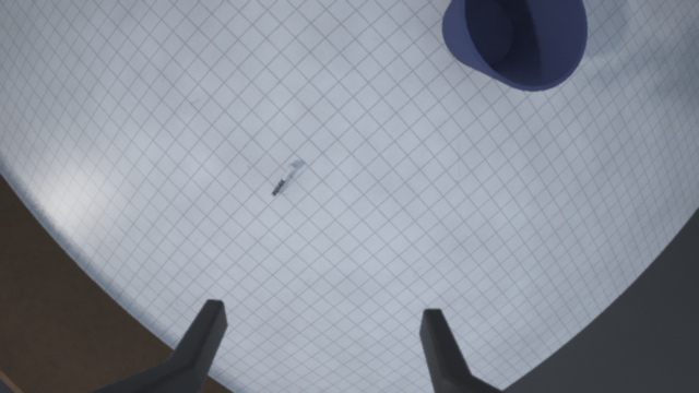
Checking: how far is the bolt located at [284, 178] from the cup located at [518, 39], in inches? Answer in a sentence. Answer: The bolt located at [284, 178] and the cup located at [518, 39] sit about 8.1in from each other.
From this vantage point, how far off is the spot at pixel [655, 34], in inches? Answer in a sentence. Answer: Looking through the camera, the spot at pixel [655, 34] is about 9.3in away.
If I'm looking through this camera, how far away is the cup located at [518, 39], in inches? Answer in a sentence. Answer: Along the camera's viewing axis, the cup located at [518, 39] is 9.1in out.
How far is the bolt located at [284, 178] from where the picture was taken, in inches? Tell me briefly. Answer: The bolt located at [284, 178] sits 10.6in from the camera.
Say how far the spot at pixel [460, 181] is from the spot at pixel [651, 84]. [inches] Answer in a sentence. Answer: The direct distance between the spot at pixel [460, 181] and the spot at pixel [651, 84] works out to 9.0in.
